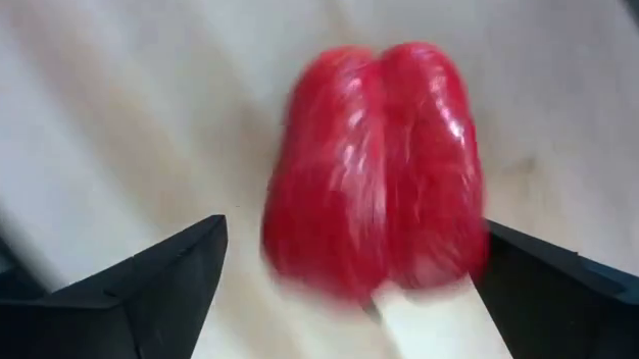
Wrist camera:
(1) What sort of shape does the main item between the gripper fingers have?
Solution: Rounded, with two long lobes
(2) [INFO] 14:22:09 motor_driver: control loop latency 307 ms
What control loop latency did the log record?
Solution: 307 ms
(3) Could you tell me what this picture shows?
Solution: A shiny red object that looks like a bell pepper sits on a pale, streaky surface, with dark gripper fingers on either side.
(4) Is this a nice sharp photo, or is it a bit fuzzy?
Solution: It's fuzzy, with noticeable blur.
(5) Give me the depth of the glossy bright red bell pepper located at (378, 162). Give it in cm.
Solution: 8.8
